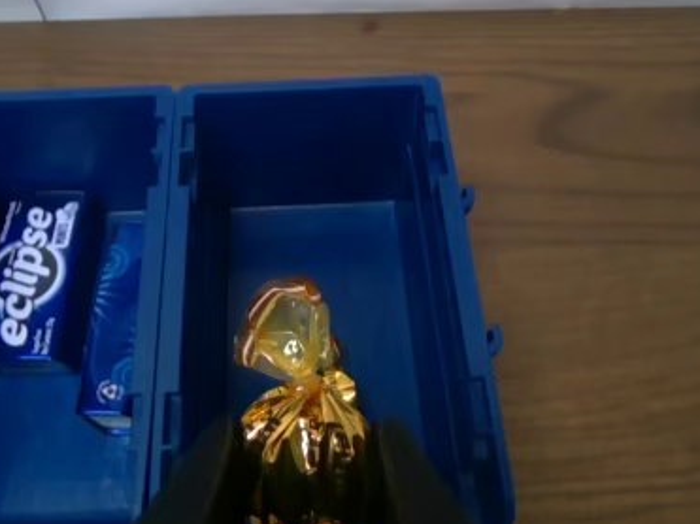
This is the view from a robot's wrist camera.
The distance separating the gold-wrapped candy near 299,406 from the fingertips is 0.008m.
